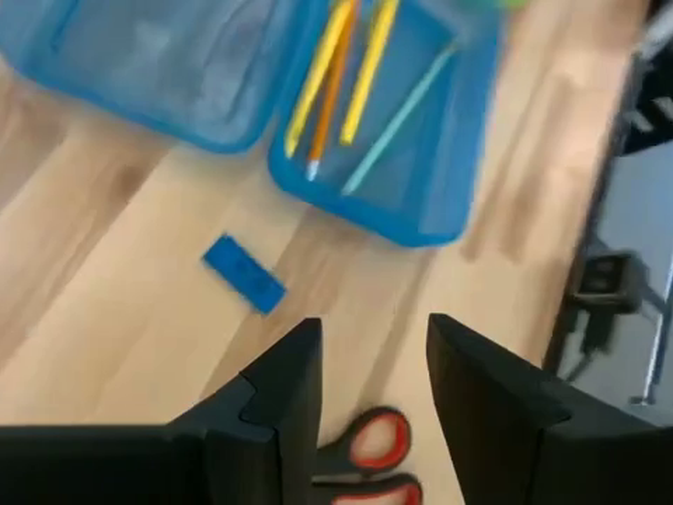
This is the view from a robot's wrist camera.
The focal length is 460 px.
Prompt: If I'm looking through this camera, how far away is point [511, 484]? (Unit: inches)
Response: Its depth is about 2.6in.

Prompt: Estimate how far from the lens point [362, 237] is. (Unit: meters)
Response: Estimated at 0.319m.

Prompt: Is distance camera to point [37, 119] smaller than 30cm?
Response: yep

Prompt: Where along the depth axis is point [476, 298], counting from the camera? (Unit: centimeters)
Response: About 36.0cm from the camera.

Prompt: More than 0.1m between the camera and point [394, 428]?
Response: yep

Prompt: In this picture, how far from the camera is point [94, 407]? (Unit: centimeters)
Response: About 22.5cm from the camera.

